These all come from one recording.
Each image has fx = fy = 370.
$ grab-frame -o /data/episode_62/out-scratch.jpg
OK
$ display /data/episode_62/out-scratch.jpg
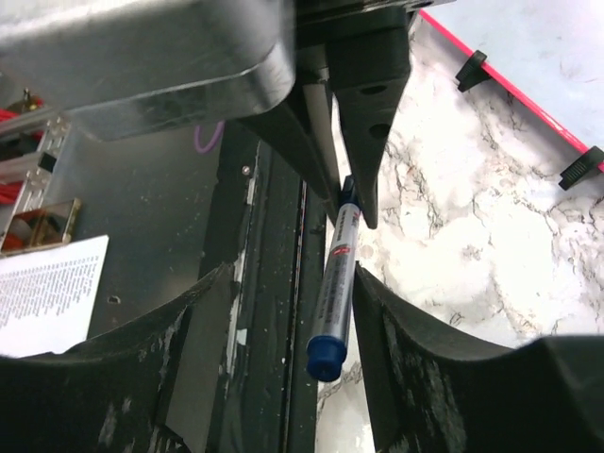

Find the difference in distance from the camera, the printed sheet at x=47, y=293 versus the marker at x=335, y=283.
Roughly 16.7 in.

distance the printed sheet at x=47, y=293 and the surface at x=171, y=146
Roughly 11.1 in.

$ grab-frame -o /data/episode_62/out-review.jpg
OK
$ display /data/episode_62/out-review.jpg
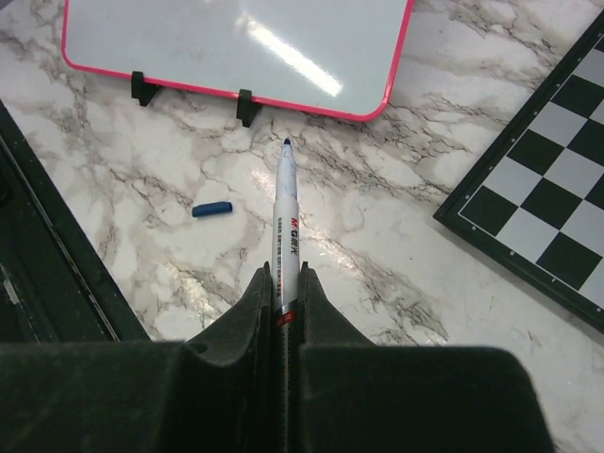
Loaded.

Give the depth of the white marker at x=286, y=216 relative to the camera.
Roughly 5.5 in.

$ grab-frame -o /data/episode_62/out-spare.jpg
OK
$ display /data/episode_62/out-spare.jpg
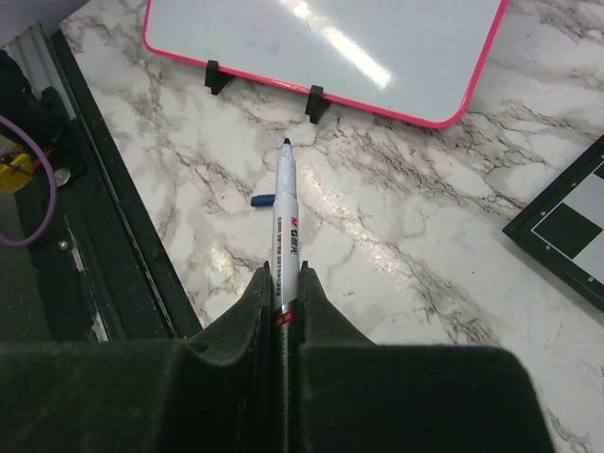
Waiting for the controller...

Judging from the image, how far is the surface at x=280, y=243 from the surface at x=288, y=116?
Roughly 12.9 in.

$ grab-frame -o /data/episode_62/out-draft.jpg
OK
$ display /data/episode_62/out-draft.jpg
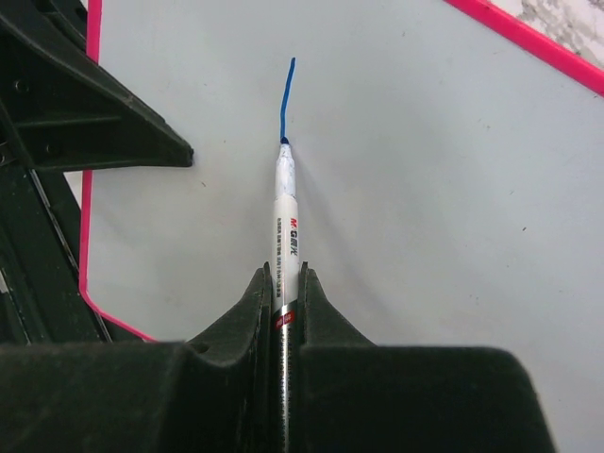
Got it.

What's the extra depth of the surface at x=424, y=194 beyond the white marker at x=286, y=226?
Roughly 1.2 in.

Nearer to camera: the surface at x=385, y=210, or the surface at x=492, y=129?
The surface at x=492, y=129.

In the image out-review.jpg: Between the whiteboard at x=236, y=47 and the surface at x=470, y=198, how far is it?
Roughly 11.1 in.

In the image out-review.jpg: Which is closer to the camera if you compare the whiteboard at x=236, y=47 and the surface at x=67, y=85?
The whiteboard at x=236, y=47.

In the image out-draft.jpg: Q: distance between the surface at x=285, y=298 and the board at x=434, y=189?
Roughly 3.7 in.

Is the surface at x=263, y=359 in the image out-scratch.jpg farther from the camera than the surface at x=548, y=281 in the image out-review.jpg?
Yes.

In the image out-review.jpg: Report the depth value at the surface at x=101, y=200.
Roughly 16.9 in.

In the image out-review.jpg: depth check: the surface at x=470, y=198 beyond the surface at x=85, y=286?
No.

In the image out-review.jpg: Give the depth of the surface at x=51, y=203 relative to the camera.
Roughly 17.6 in.

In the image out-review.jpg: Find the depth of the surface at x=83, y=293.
Roughly 15.6 in.

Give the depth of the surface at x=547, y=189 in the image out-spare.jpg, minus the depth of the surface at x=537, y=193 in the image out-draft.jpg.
6.0 in.

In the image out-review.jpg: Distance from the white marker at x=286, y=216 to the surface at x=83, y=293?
Roughly 13.9 in.

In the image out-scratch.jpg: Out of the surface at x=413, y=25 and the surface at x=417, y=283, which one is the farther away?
The surface at x=413, y=25.

